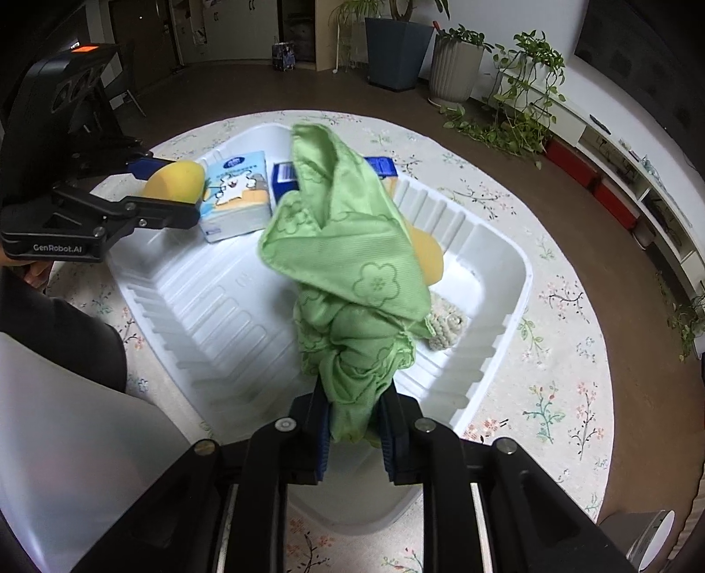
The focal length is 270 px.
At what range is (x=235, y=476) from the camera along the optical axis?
6.2 centimetres

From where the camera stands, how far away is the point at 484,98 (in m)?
1.171

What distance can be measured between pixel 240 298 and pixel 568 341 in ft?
0.776

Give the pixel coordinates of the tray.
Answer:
(212, 317)

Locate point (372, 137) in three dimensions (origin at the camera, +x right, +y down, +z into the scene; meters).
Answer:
(0.020, -0.180, 0.246)

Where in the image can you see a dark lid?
(93, 348)

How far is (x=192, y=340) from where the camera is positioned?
145 millimetres

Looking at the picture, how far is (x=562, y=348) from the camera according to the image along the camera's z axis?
153mm

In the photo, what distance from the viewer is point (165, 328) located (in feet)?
0.424

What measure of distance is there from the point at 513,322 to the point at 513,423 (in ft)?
0.207

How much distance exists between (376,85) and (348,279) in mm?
1972

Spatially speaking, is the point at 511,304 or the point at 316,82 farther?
the point at 316,82

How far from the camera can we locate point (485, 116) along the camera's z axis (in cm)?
119.2

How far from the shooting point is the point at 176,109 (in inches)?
54.65

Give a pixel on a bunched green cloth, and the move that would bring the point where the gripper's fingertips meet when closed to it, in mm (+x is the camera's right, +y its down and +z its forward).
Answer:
(348, 273), offset (-2, -46, -50)

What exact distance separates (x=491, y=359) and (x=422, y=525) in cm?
9.8

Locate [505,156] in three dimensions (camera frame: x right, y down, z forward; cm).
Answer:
(76.6, -75.6, 105.1)

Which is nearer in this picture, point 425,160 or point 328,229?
point 328,229

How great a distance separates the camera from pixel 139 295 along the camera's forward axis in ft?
0.437

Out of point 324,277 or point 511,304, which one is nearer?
point 324,277
